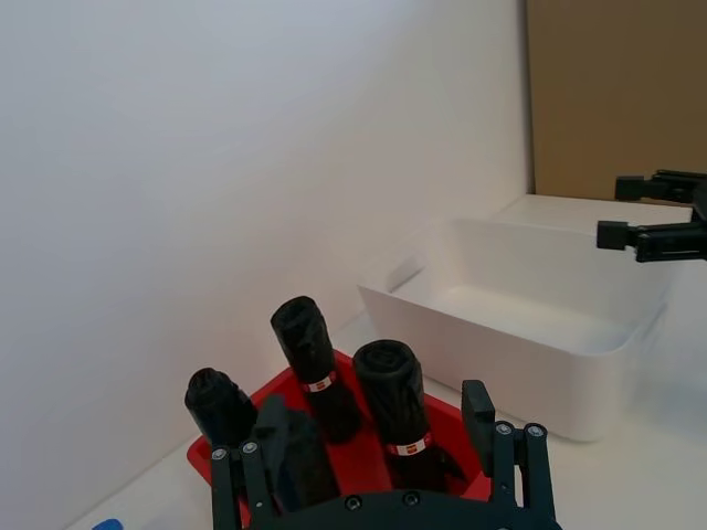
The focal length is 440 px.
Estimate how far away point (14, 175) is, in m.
0.360
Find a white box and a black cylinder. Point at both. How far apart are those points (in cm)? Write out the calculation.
White box: at (531, 311), depth ≈ 55.8 cm
Black cylinder: at (389, 370), depth ≈ 29.4 cm
Offset across the image ≈ 20.4 cm
Depth offset = 55.8 − 29.4 = 26.4 cm
Total distance = √(offset across the image² + depth offset²) = √(20.4² + 26.4²) = 33.4 cm
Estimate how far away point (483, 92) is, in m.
0.769
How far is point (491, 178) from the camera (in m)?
0.835
